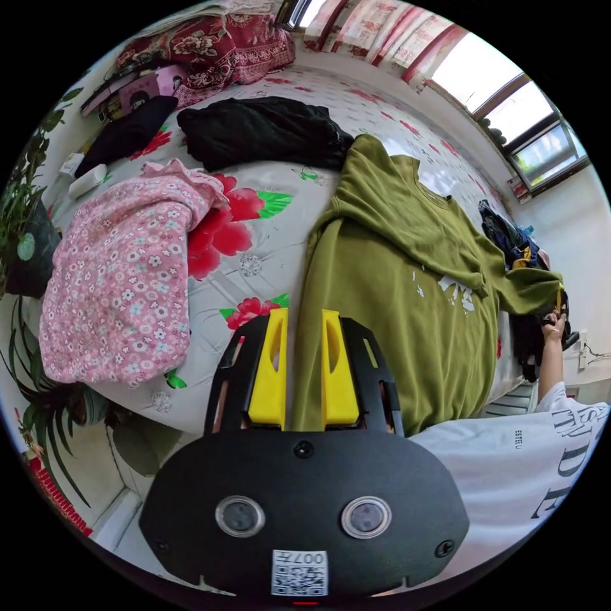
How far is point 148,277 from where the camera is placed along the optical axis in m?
0.174

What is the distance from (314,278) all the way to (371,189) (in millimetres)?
290

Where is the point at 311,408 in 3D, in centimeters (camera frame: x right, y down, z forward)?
(0.8, 16.9, 28.2)

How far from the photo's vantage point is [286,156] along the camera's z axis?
1.167ft

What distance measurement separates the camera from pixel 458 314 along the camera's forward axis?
412 mm

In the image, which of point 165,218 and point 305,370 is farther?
point 305,370

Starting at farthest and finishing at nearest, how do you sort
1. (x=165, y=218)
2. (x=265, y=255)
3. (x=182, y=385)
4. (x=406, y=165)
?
(x=406, y=165) → (x=265, y=255) → (x=182, y=385) → (x=165, y=218)

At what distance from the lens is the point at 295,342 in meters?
0.299

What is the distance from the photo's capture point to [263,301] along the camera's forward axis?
11.95 inches

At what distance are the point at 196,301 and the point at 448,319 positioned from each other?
586 mm

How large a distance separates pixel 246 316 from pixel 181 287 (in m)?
0.115

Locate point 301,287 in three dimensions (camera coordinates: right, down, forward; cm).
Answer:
(-0.9, -4.3, 32.5)

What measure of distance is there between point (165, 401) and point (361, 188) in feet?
1.932

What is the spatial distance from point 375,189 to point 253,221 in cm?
31.4

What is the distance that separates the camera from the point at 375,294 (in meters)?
0.337

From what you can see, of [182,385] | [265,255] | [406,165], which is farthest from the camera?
[406,165]

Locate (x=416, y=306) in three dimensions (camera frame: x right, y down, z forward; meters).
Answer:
(0.258, -0.010, 0.376)

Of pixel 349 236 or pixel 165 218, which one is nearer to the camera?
pixel 165 218

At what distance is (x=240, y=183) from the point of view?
0.325m

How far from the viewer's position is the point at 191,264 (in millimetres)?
281

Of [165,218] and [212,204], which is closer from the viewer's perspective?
[165,218]

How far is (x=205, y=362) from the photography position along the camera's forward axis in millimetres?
257

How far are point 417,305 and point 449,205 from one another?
56.6 centimetres
